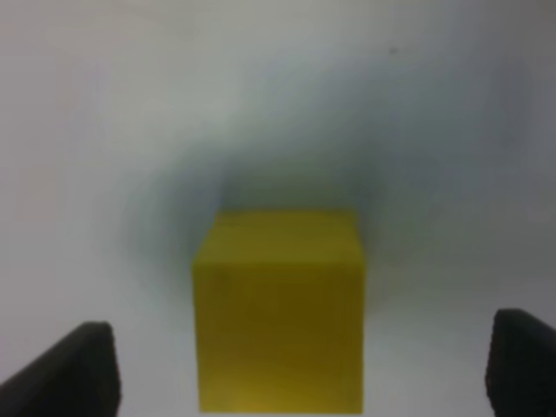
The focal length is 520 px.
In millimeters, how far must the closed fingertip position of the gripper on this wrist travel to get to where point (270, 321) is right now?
8

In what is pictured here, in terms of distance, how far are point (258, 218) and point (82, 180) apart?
0.165 ft

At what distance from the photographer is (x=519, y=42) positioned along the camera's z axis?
5.12 inches

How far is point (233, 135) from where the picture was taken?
5.57 inches

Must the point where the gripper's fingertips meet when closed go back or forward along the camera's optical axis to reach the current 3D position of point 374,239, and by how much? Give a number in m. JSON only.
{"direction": "forward", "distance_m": 0.031}

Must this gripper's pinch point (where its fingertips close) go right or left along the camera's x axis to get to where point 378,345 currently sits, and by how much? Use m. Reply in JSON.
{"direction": "right", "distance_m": 0.026}

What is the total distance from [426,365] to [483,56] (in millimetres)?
88

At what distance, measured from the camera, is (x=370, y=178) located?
14.8cm

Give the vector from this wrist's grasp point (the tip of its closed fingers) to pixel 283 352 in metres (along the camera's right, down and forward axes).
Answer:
(-0.003, 0.002, 0.003)

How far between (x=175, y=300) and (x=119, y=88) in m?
0.063

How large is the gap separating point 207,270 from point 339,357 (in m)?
0.037

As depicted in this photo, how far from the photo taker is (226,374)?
0.125 m

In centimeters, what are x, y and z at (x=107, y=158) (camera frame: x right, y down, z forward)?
(-4.7, -1.5, 14.5)

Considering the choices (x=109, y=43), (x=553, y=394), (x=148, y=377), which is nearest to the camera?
(x=553, y=394)

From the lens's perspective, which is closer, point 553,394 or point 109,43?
point 553,394

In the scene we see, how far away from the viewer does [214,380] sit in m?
0.125

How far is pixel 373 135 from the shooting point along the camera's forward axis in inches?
5.57

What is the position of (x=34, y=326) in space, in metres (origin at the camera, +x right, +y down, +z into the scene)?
(-0.074, 0.035, 0.163)

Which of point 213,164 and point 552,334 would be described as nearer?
point 552,334

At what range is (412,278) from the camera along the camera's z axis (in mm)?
151

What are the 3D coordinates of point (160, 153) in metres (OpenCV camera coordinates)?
(-0.032, -0.016, 0.144)

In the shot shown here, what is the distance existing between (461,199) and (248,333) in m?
0.069

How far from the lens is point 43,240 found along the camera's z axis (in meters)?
0.154

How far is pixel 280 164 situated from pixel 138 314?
0.206 feet

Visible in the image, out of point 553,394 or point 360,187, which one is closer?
point 553,394

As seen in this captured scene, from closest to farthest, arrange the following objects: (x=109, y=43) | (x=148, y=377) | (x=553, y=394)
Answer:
(x=553, y=394) < (x=109, y=43) < (x=148, y=377)

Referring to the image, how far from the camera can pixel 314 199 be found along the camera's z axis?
15.0 centimetres
